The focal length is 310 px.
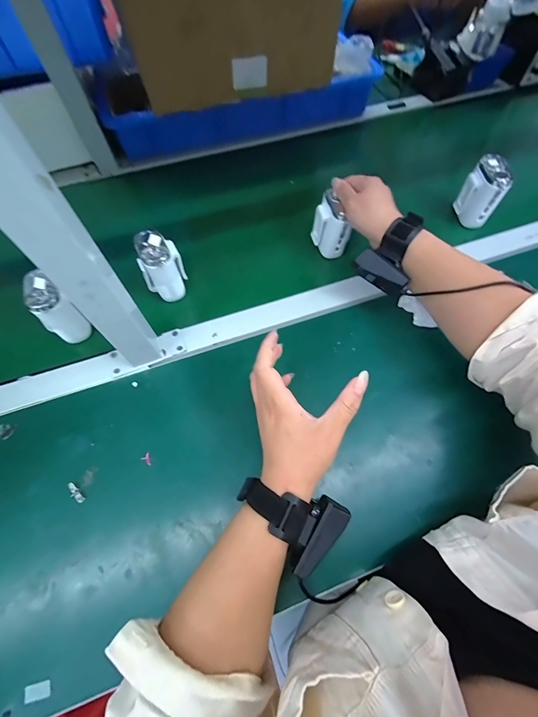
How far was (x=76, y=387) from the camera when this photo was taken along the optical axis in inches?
15.40

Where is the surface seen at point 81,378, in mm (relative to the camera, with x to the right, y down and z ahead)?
(-243, 25, 398)

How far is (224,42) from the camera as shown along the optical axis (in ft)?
1.587

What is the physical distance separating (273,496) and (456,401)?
0.820ft

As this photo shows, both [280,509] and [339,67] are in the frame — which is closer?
[280,509]

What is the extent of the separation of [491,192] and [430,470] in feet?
1.391

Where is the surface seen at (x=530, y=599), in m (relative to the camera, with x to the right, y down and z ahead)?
(0.162, 0.150, 0.190)

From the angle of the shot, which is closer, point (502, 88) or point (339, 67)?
point (339, 67)

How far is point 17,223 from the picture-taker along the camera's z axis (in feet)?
0.676

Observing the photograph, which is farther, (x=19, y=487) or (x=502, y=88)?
(x=502, y=88)

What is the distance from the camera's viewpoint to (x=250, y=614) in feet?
0.804

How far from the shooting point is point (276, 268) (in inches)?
25.70

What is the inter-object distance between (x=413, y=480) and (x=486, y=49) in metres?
0.950

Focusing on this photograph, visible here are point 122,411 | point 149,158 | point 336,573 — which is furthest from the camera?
point 149,158

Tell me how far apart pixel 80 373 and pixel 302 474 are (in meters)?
0.319

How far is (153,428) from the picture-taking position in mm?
379

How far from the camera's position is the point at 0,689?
10.55 inches

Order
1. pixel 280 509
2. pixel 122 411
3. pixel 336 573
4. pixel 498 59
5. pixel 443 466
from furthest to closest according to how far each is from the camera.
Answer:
1. pixel 498 59
2. pixel 122 411
3. pixel 443 466
4. pixel 336 573
5. pixel 280 509

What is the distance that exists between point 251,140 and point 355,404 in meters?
0.649

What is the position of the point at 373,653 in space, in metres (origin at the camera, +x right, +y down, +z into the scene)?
(0.067, 0.188, 0.195)

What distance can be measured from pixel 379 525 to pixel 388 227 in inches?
13.95

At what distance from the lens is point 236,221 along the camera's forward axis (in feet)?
1.982

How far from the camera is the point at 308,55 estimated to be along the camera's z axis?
545mm
